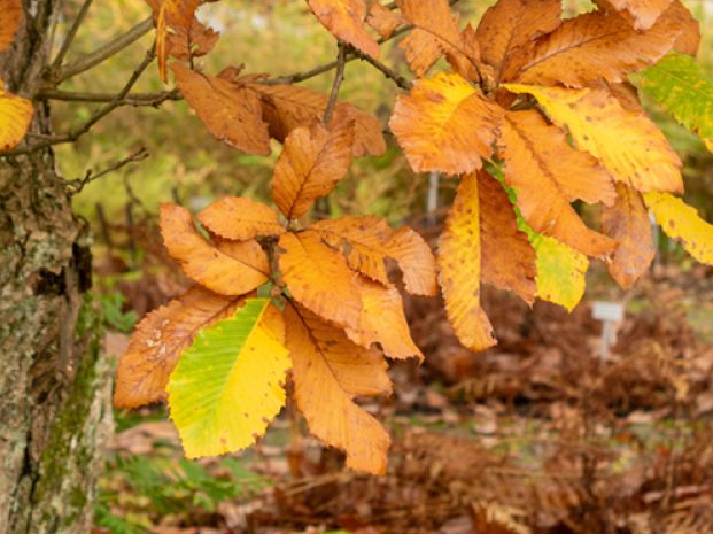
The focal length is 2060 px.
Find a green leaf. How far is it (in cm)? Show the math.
Location: (231, 381)
Endpoints: (191, 459), (270, 303)
Apparent size = sqrt((270 - 191)^2 + (459 - 303)^2) = 175 px
Physical size ≈ 13.0 cm
Distance = focal length * physical size / apparent size = 2060 * 13.0 / 175 = 153.0 cm
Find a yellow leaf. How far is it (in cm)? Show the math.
Location: (481, 256)
Endpoints: (477, 348), (486, 173)
Apparent size = sqrt((486 - 477)^2 + (348 - 173)^2) = 175 px
Physical size ≈ 13.8 cm
Distance = focal length * physical size / apparent size = 2060 * 13.8 / 175 = 162.4 cm
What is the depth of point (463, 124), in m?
1.576
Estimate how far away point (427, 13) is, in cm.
171.1
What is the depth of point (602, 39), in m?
1.684
